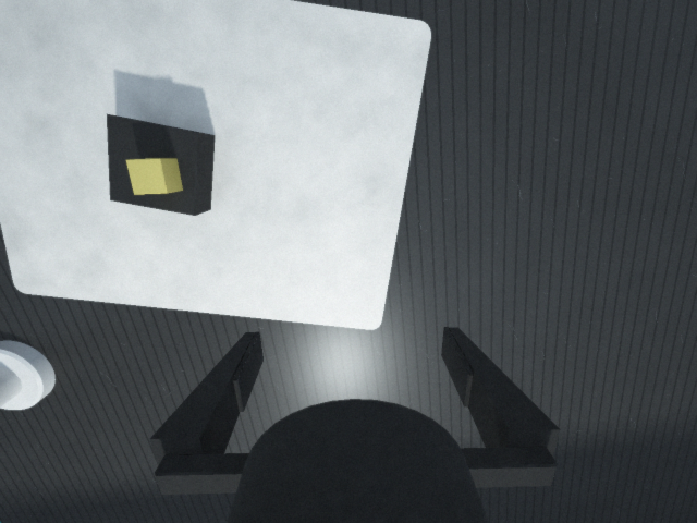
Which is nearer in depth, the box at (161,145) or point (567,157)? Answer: The box at (161,145), I think.
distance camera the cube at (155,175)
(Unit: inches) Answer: It's 10.5 in away.
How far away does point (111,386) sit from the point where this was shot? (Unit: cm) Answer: Roughly 41.2 cm.
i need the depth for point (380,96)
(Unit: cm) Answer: Roughly 31.1 cm.
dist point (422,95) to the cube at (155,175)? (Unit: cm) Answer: Somewhere around 25.7 cm.
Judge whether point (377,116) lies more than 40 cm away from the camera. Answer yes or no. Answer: No.
